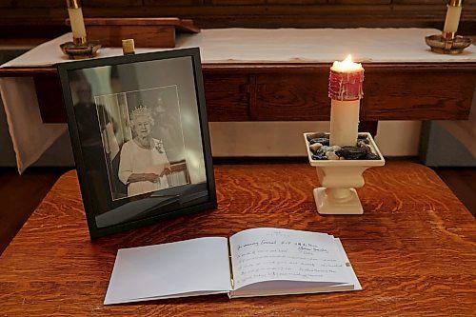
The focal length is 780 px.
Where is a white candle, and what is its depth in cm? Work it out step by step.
Pixel: (345, 101)
Edge pixels: (343, 146), (348, 55)
Apparent size = sqrt((348 - 343)^2 + (146 - 55)^2) = 91 px
Actual size ≈ 21.6 cm
Depth = focal length * actual size / apparent size = 780 * 21.6 / 91 = 185.1 cm
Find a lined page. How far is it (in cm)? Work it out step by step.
Pixel: (286, 257)
Edge pixels: (231, 253), (344, 261)
Apparent size = sqrt((344 - 231)^2 + (261 - 253)^2) = 113 px
Actual size ≈ 25.1 cm
Depth = focal length * actual size / apparent size = 780 * 25.1 / 113 = 173.3 cm
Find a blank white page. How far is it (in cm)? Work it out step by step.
Pixel: (170, 270)
Edge pixels: (109, 281), (228, 261)
Apparent size = sqrt((228 - 109)^2 + (281 - 261)^2) = 121 px
Actual size ≈ 26.5 cm
Depth = focal length * actual size / apparent size = 780 * 26.5 / 121 = 170.8 cm
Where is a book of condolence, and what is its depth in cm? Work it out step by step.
Pixel: (233, 267)
Edge pixels: (111, 275), (347, 260)
Apparent size = sqrt((347 - 111)^2 + (275 - 260)^2) = 236 px
Actual size ≈ 52.0 cm
Depth = focal length * actual size / apparent size = 780 * 52.0 / 236 = 171.9 cm
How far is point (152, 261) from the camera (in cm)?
174.2
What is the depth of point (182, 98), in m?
1.85
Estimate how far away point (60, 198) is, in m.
2.03
